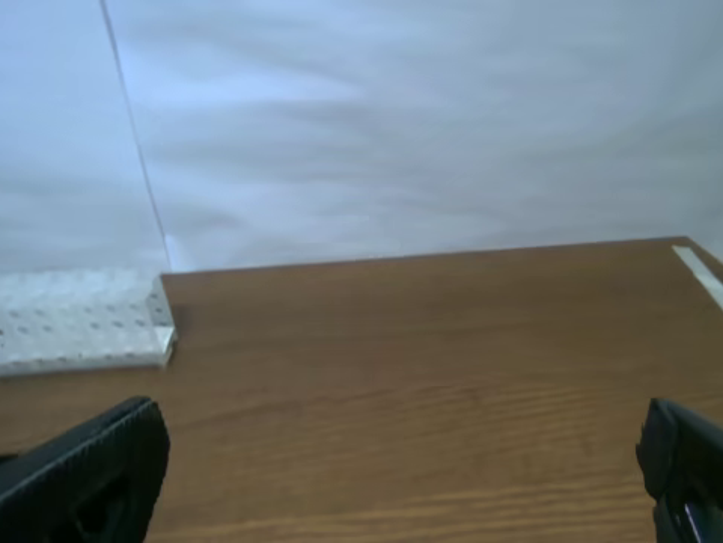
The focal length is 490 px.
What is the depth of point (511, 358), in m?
0.536
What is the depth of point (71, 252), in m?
0.631
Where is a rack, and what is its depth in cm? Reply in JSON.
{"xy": [64, 320], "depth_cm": 47.5}
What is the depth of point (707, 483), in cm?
7.6
